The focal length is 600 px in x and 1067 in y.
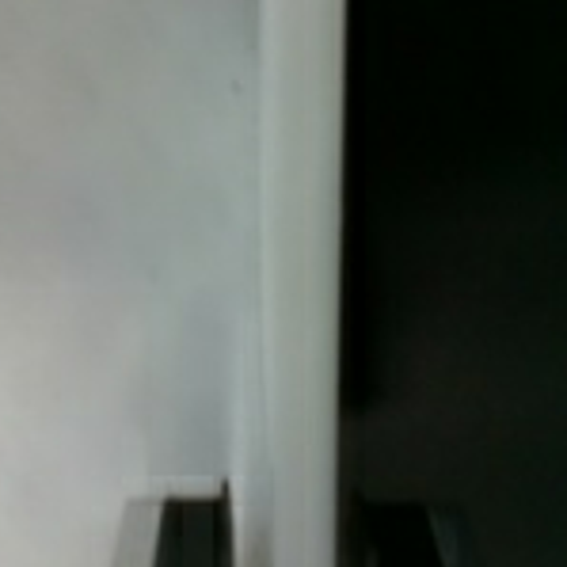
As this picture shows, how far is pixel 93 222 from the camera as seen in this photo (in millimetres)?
84

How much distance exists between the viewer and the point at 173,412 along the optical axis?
7.0cm

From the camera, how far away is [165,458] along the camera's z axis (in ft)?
0.235

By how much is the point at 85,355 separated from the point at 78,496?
0.56 inches

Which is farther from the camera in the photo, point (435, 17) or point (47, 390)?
point (47, 390)

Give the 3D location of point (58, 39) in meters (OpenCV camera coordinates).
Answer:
(-0.030, -0.018, 0.078)

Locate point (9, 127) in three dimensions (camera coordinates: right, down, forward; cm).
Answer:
(-3.7, -1.2, 8.0)

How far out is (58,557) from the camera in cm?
9.5

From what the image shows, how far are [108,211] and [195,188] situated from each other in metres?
0.024

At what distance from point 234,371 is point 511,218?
3.4 centimetres

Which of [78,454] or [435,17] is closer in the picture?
[435,17]

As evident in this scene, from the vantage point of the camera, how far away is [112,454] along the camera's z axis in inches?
3.00

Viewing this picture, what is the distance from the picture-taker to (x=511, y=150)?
2.71 inches

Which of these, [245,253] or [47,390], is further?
[47,390]

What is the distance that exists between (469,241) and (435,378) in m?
0.010

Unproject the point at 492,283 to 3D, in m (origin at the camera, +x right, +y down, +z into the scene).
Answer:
(0.025, 0.000, 0.072)

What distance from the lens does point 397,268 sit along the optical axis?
71 millimetres

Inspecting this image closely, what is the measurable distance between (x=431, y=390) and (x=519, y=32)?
1.00 inches

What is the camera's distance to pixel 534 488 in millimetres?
80

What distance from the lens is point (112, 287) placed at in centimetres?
7.8

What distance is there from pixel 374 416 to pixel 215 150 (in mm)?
27
